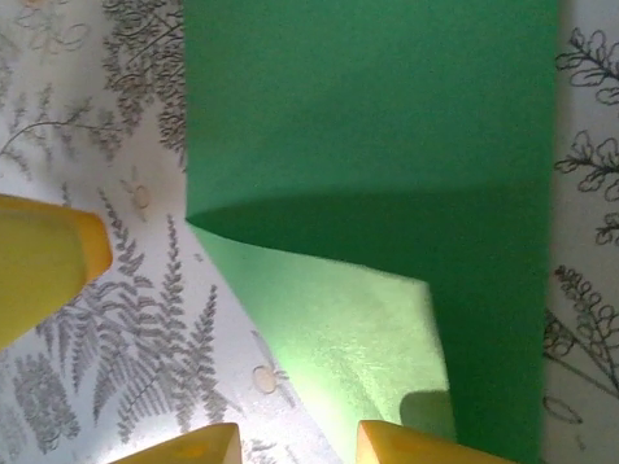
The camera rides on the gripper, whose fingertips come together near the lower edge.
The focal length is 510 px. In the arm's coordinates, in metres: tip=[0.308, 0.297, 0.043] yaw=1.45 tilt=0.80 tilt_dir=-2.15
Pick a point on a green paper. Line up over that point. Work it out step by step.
Green paper: pixel (371, 82)
Going straight down, the gripper lands at: (380, 401)
Offset right in the image ~ -0.001 m
Offset up in the image ~ 0.069 m
Image right, in the arm's axes = (cos(yaw), sin(yaw)) = (cos(1.45), sin(1.45)) = (0.121, 0.993)
Image up, in the arm's axes = (-sin(yaw), cos(yaw)) = (-0.993, 0.121)
Move = offset right * image right + offset up * image up = -0.001 * (0.121, 0.993) + 0.069 * (-0.993, 0.121) = (-0.069, 0.007) m
Goal = tip + move = (0.308, 0.297) + (-0.069, 0.007) = (0.239, 0.304) m
Distance to move = sqrt((-0.069)**2 + 0.007**2) = 0.069 m
Already lined up (within 0.02 m)? 0.069 >= 0.02, so no
